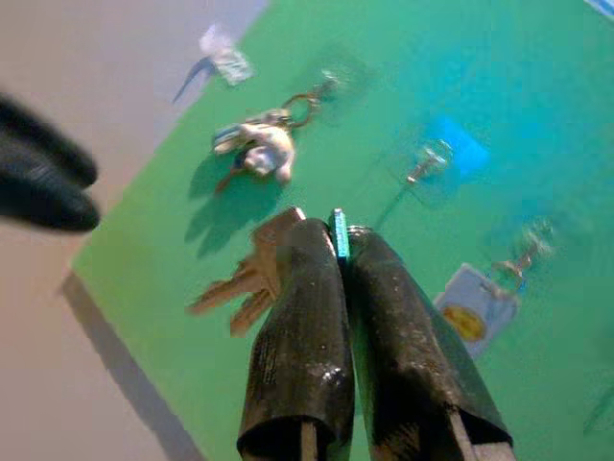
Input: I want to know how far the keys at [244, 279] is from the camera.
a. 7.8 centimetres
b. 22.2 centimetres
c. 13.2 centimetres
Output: c.
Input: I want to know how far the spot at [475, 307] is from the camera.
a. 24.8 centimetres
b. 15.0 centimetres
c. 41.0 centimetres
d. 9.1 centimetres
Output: a.
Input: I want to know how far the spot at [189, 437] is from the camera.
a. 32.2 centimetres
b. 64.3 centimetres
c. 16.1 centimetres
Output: a.
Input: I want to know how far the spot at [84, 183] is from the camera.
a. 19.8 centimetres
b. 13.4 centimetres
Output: a.
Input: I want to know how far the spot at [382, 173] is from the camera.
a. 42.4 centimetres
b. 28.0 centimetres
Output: b.
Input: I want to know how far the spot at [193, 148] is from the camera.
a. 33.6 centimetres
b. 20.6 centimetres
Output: a.
